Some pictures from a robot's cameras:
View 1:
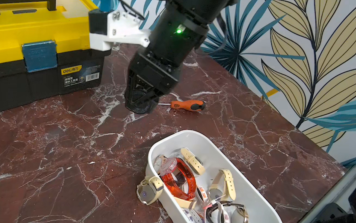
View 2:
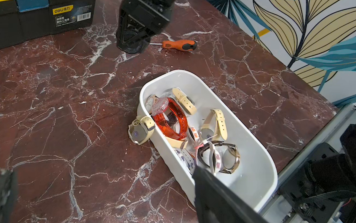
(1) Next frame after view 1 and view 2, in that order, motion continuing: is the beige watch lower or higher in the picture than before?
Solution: higher
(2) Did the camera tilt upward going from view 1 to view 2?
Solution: no
